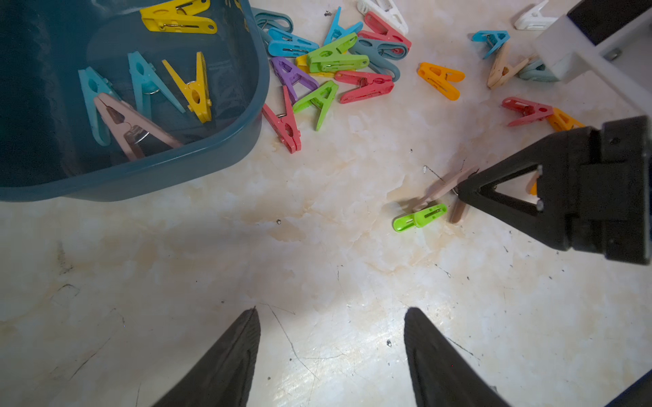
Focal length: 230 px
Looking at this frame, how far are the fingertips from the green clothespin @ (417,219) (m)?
About 0.131 m straight-line.
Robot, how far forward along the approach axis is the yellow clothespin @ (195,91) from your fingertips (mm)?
About 133 mm along the axis.
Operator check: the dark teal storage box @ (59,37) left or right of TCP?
That's left.
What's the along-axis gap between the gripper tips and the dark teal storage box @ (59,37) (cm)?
14.7 cm from the fingertips.
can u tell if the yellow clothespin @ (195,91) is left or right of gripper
Left, that's it.
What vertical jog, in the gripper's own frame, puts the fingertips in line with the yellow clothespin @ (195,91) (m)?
It's 0.077 m up.
